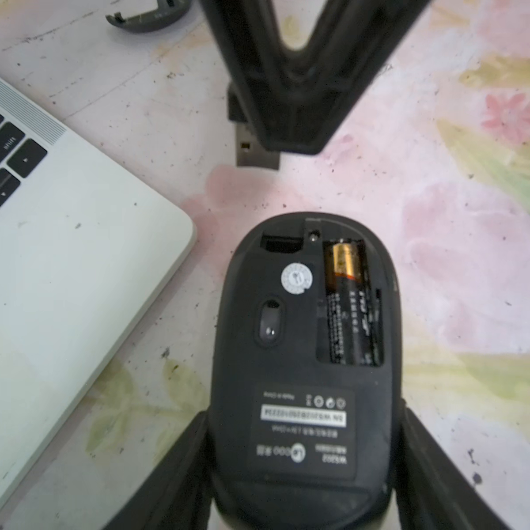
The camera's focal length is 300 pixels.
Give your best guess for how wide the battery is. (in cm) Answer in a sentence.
For the battery, the width is 1.3 cm.
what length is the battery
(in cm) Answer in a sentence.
Physically, the battery is about 3.7 cm in length.
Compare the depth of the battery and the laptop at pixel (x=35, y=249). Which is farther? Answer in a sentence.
Comparing the laptop at pixel (x=35, y=249) and the battery, the more distant object is the laptop.
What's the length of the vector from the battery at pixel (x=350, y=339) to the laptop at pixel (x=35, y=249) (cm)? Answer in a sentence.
The distance of the battery at pixel (x=350, y=339) from the laptop at pixel (x=35, y=249) is about 14.8 cm.
